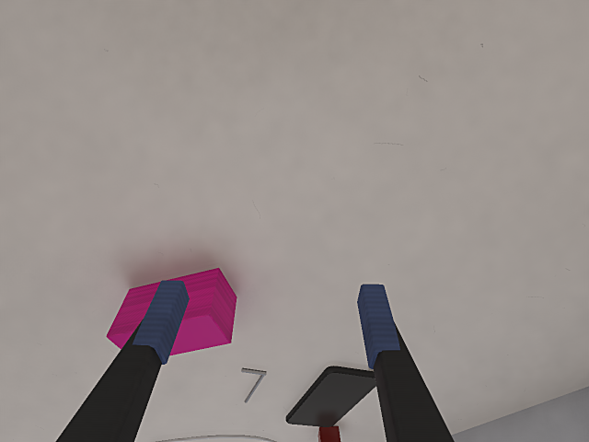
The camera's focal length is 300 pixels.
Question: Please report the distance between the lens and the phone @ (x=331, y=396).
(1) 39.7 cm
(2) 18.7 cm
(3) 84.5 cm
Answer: 1

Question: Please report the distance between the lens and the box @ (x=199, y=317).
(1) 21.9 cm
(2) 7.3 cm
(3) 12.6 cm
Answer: 1

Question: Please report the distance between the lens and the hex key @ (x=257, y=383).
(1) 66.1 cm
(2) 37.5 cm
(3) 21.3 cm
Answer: 2

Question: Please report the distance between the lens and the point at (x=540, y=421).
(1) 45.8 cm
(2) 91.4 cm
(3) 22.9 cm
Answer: 1

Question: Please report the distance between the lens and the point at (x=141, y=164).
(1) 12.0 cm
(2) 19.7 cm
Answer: 2

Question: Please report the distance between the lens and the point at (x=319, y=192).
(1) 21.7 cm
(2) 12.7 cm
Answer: 1

